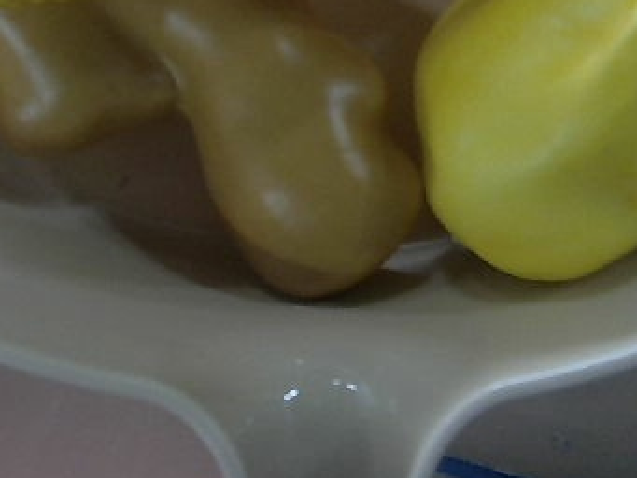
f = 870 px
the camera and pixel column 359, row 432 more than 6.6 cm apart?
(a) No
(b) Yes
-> b
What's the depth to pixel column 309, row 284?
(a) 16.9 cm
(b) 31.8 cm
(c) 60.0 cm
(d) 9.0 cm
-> a
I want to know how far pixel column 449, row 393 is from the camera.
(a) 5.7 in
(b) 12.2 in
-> a
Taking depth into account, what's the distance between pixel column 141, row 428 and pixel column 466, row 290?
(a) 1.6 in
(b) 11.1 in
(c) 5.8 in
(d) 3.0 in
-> b
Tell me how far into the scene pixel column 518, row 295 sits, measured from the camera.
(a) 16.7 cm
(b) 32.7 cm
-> a
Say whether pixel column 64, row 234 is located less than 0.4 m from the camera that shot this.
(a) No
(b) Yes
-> b
